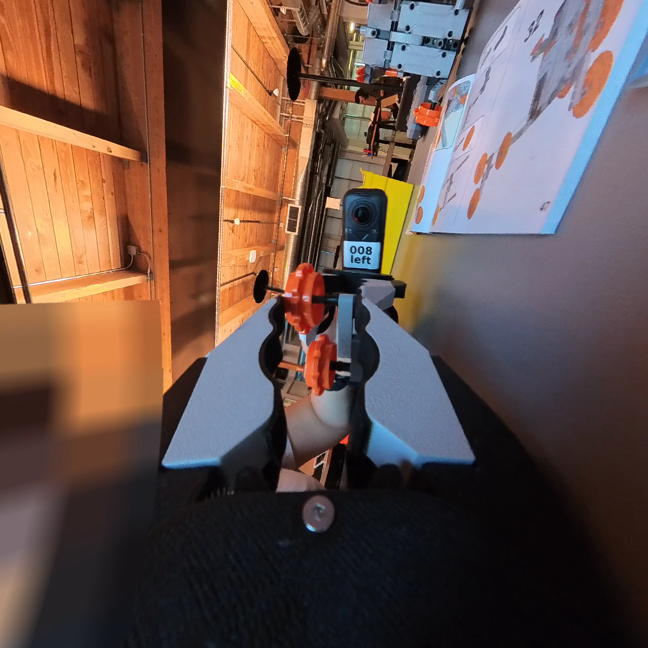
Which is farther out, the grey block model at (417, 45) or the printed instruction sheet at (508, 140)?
The grey block model.
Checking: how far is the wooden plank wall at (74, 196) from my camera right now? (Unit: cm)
245.8 centimetres.
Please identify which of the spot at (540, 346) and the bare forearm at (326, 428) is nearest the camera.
The spot at (540, 346).
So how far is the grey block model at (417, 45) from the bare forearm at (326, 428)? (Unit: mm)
499 millimetres.
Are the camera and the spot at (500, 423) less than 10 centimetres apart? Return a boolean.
True
